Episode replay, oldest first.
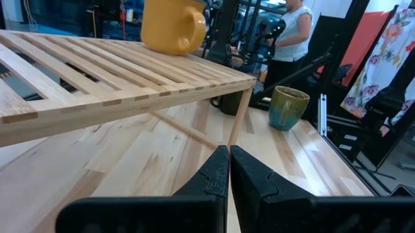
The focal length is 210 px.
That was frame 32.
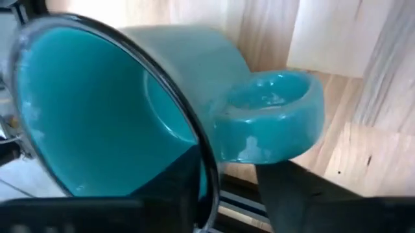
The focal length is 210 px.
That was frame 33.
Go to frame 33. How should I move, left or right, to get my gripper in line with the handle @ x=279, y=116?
Looks like right.
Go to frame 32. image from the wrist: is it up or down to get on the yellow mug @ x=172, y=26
Up, in the camera frame.
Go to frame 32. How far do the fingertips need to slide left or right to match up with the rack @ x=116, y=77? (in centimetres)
My estimate is 10.5 cm to the left.
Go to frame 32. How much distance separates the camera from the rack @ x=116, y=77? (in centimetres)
Roughly 21.4 cm from the viewpoint.
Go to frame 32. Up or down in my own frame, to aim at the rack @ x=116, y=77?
Looks like up.
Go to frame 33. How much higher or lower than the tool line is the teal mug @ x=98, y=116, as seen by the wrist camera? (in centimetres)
Roughly 0.8 cm up.
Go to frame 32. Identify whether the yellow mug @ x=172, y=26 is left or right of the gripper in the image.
For the yellow mug @ x=172, y=26, it's left.
